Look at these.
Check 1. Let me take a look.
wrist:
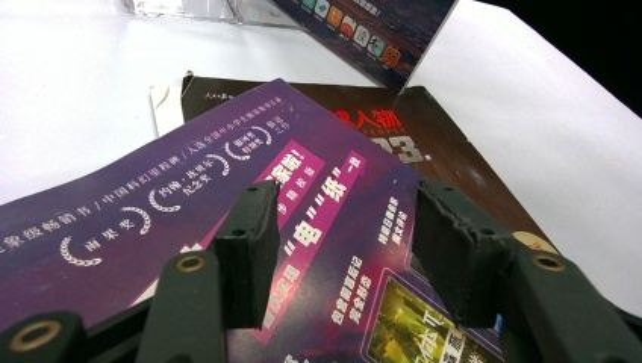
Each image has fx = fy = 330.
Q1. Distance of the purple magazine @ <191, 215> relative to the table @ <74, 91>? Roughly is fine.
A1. 4in

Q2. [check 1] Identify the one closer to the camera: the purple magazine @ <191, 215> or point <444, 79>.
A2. The purple magazine @ <191, 215>

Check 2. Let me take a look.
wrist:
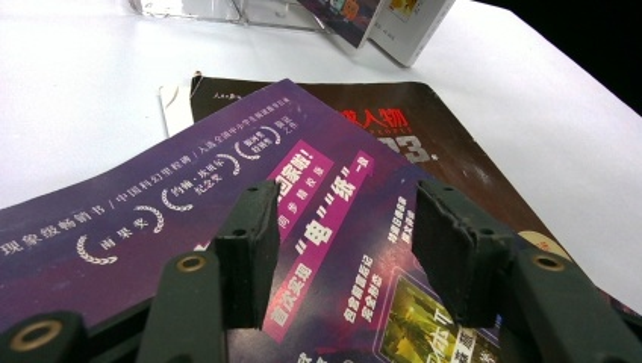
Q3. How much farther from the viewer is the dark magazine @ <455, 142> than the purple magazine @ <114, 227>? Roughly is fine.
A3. 5in

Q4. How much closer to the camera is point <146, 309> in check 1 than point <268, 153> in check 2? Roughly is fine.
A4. 4in

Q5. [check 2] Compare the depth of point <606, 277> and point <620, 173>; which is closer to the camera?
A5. Point <606, 277>

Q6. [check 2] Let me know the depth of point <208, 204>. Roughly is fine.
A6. 5in

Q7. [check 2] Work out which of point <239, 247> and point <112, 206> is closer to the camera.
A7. Point <239, 247>

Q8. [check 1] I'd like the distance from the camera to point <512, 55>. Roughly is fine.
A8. 17in

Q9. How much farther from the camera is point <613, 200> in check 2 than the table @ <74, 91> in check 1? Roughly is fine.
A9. 4in

